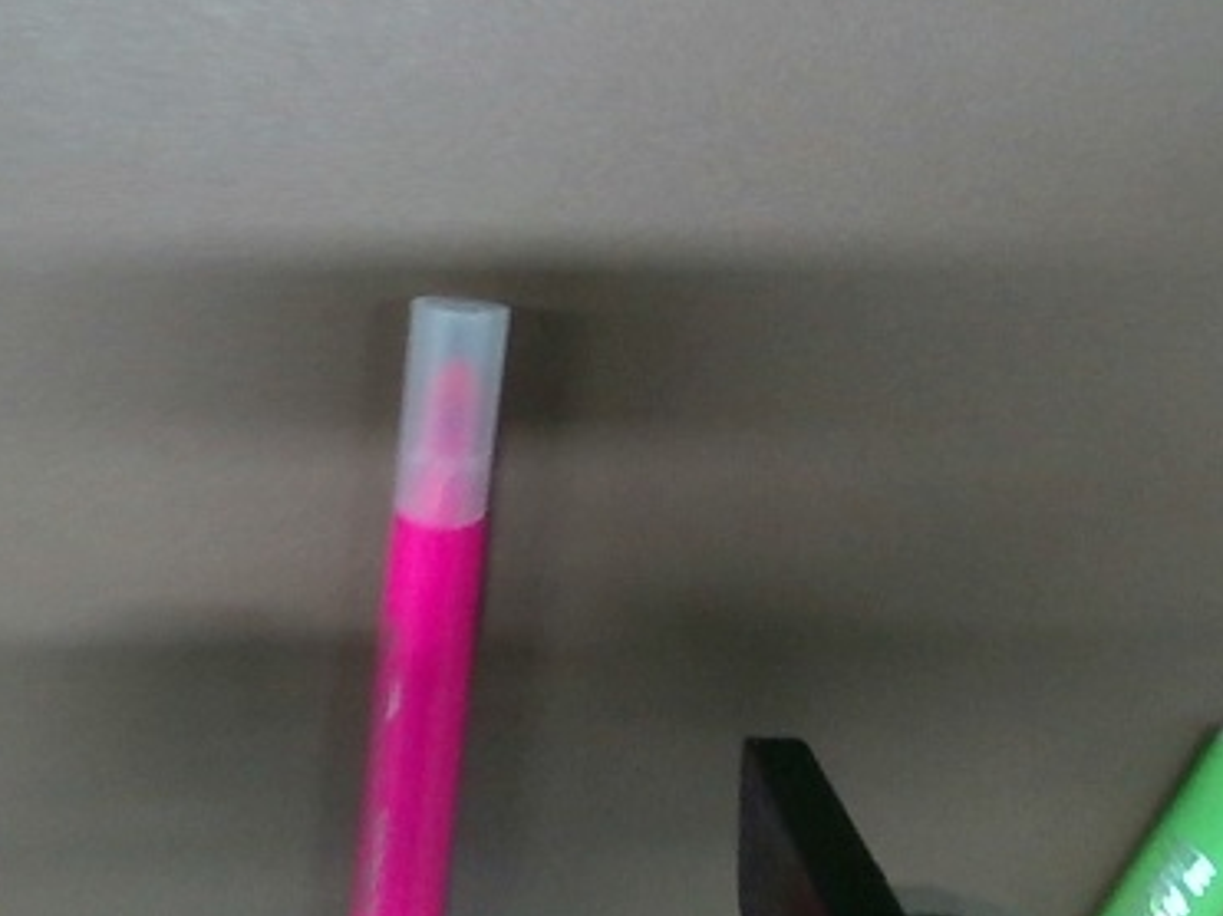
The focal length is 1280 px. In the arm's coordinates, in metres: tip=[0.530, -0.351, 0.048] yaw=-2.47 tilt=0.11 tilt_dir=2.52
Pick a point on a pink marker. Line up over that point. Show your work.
Pink marker: at (433, 710)
Where the gripper would land: (377, 605)
Error right in the picture ≈ 0.009 m
Error up in the picture ≈ -0.017 m
Picture right, in the arm's axes = (cos(yaw), sin(yaw)) = (cos(-2.47), sin(-2.47)) = (-0.783, -0.622)
Picture up, in the arm's axes = (-sin(yaw), cos(yaw)) = (0.622, -0.783)
Move = error right · picture right + error up · picture up = 0.009 · (-0.783, -0.622) + (-0.017) · (0.622, -0.783) = (-0.018, 0.008) m
Target = tip + move = (0.530, -0.351) + (-0.018, 0.008) = (0.512, -0.343) m
Distance to move = √((-0.018)² + 0.008²) = 0.01970 m
Lined up to begin with (within 0.02 m)? 0.01970 < 0.02, so yes
